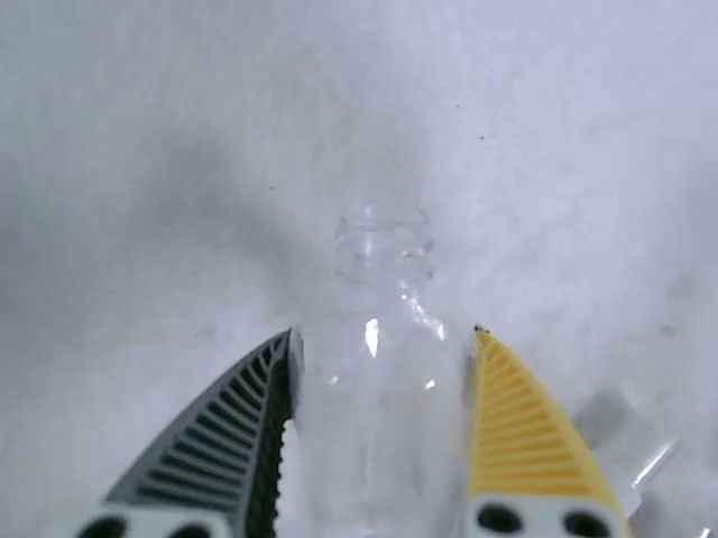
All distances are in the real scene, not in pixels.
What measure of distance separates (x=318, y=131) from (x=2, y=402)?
11.1 cm

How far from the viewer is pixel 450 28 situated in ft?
0.504

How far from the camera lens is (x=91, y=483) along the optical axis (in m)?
0.135

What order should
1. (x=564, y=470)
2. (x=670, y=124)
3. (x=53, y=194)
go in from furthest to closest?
(x=670, y=124)
(x=53, y=194)
(x=564, y=470)

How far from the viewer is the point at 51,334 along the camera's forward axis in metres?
0.132

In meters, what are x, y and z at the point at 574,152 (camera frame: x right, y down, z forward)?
(0.071, -0.038, 0.166)

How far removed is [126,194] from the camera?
135mm

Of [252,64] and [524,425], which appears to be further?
[252,64]

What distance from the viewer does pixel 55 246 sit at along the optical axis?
0.132 meters

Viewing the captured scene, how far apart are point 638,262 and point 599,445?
64 mm

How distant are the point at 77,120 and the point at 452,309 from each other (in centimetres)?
11.7

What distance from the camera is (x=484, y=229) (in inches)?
6.27

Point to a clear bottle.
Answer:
(383, 370)

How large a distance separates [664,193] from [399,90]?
10.1 centimetres

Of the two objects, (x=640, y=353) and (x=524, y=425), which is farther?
(x=640, y=353)

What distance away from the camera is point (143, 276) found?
0.136m

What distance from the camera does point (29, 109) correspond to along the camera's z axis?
130 mm

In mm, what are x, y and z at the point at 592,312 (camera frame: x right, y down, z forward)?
(79, 14, 171)
